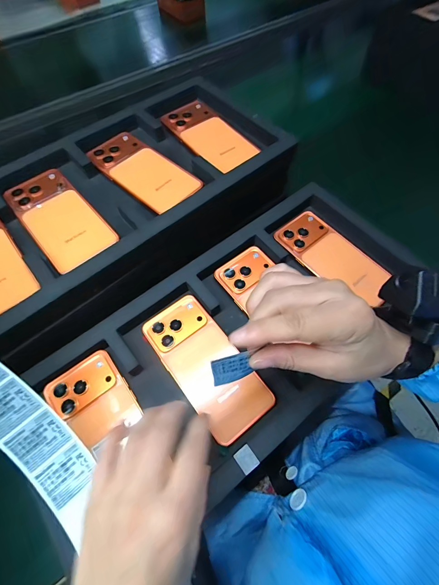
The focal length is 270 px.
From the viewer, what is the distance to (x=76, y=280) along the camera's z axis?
28.4 centimetres

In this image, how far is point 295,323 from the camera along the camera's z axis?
162 mm

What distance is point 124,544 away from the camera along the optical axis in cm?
15.1

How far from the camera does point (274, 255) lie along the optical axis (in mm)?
365

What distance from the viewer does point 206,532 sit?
44.8cm

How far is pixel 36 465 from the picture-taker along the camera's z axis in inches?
8.86

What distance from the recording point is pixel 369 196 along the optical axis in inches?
50.81

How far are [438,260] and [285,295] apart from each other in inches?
52.12

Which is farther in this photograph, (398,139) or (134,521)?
(398,139)

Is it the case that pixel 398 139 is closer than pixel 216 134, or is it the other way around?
pixel 216 134

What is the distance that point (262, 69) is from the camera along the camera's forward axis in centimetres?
149.2

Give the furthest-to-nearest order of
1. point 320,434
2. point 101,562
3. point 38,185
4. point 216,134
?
point 320,434 → point 216,134 → point 38,185 → point 101,562

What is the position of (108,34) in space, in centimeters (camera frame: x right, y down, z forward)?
(-55.4, -129.1, 137.1)

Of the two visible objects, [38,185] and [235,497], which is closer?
[38,185]

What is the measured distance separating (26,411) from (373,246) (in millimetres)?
428

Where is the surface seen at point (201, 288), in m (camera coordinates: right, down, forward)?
(-0.023, -0.005, 0.340)

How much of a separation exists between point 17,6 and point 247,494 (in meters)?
1.820

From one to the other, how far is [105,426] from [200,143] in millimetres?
378

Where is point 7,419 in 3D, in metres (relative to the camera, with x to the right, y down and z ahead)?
(-0.171, 0.103, 0.221)

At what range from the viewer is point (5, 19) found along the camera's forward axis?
1124 millimetres

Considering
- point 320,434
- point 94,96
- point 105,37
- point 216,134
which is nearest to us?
point 216,134

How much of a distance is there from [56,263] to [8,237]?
0.078 meters

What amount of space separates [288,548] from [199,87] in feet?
1.869
